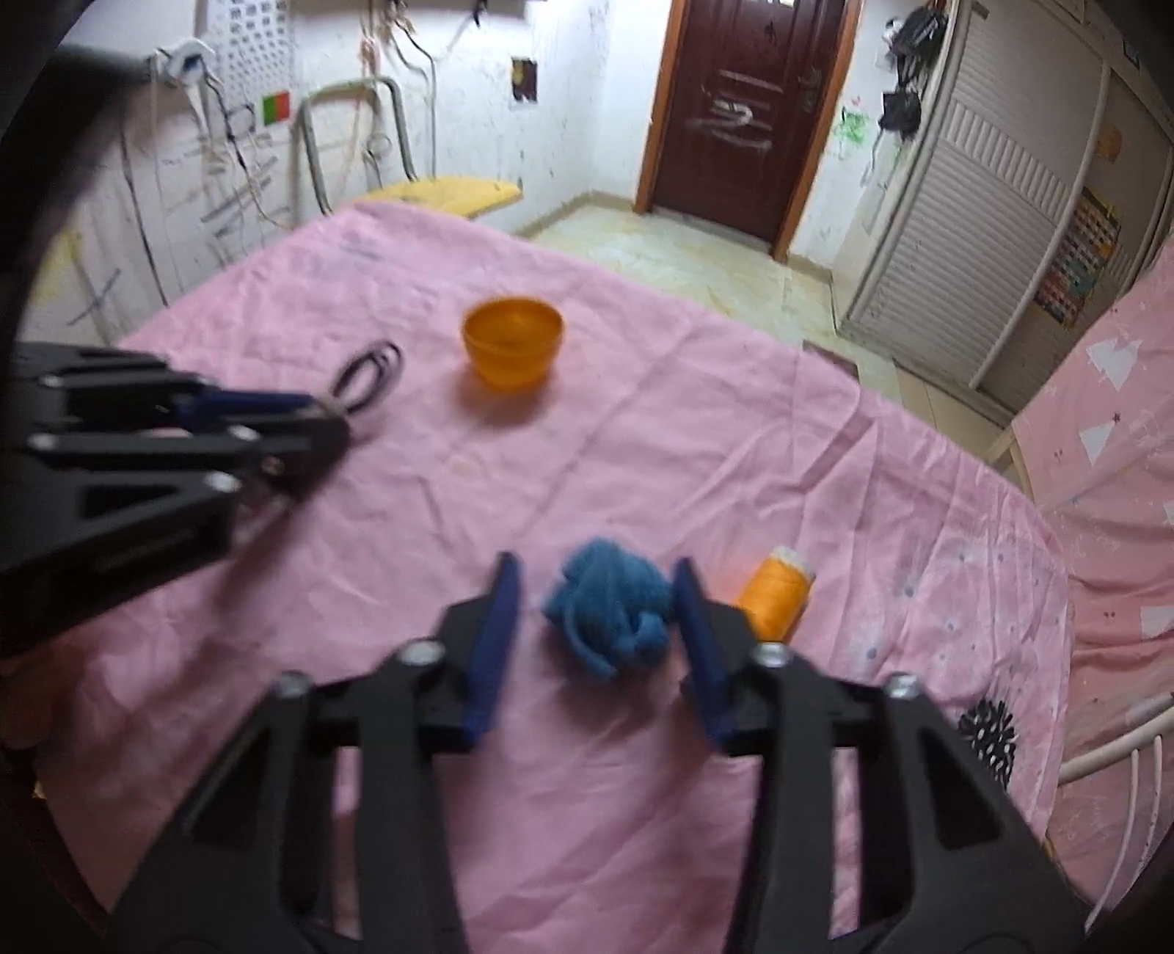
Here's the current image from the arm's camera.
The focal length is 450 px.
1. Tell me how far into the scene the yellow container near <511, 336> sits, measured from the camera.
17.9 cm
2. Tell me how far into the scene the white wardrobe sits, measured from the camera.
136.0 cm
3. Is the yellow container near <511, 336> more than 8.7 cm in width? Write 1 for yes and 0 for no.
0
